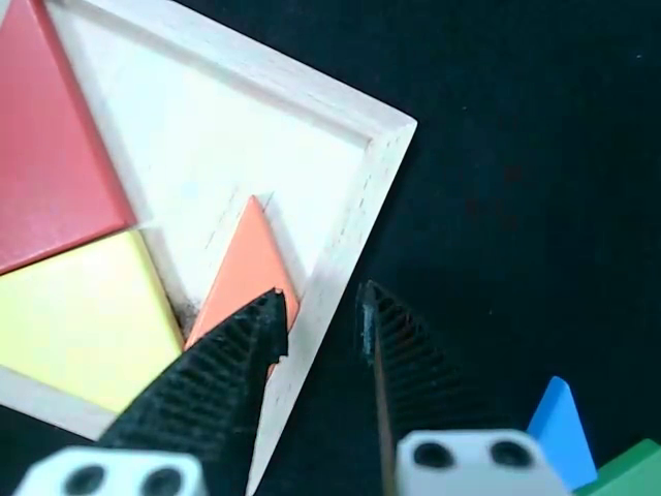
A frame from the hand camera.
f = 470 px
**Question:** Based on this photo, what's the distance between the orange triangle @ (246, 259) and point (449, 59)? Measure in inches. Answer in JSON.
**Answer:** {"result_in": 3.4}

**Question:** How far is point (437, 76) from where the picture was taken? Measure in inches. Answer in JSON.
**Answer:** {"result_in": 5.6}

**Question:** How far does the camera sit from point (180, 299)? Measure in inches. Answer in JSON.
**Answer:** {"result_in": 5.6}

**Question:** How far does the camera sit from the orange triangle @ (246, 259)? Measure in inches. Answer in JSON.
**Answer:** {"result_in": 5.5}

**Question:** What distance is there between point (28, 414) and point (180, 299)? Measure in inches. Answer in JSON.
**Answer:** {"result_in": 2.2}

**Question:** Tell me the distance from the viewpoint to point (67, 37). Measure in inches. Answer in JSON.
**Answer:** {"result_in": 5.3}

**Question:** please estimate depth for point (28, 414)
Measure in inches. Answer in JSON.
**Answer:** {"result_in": 5.5}

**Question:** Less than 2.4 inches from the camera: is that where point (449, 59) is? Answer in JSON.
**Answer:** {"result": false}

